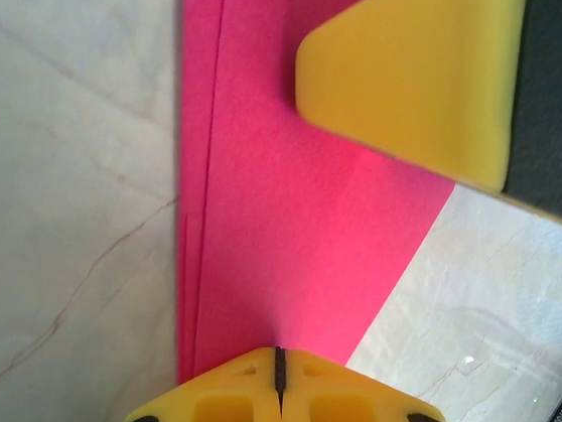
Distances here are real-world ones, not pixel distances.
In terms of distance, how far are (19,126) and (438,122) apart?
5.8 centimetres

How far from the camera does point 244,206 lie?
0.261 ft

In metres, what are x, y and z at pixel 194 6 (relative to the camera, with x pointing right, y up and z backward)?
(-0.014, 0.033, -0.065)

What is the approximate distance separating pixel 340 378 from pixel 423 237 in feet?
0.211

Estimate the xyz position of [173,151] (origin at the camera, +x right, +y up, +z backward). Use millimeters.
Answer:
(-18, 10, -68)

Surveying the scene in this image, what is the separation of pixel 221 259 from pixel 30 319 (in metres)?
0.034

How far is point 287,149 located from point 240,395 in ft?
0.160

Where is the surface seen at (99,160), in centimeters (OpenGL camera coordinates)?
(-2.8, 0.8, -6.1)

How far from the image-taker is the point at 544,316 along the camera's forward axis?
228 mm

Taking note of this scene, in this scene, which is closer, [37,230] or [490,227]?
[37,230]

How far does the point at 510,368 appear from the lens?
0.210 meters

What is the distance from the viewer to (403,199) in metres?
0.112

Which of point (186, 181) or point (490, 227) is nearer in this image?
point (186, 181)

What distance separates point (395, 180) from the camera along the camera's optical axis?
10.8 cm

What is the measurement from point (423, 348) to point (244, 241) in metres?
0.096

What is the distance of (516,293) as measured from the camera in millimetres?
189

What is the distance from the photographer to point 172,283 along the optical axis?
0.241 ft

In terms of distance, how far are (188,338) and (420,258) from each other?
80 millimetres

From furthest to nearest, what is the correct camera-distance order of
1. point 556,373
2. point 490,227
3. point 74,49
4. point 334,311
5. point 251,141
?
point 556,373
point 490,227
point 334,311
point 251,141
point 74,49

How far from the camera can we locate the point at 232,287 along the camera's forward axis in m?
0.082

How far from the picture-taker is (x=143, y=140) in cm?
6.5

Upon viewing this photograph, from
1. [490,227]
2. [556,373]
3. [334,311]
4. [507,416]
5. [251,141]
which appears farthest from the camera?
[556,373]

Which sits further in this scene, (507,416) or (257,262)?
(507,416)
